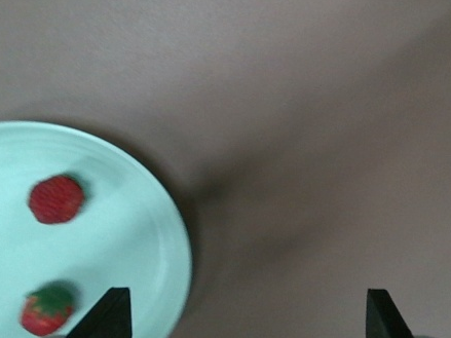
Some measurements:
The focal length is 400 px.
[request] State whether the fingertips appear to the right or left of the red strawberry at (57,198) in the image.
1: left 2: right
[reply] 2
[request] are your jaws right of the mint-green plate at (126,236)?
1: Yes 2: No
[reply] 1
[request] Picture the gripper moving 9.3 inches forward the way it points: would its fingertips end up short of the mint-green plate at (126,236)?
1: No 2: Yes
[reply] 1
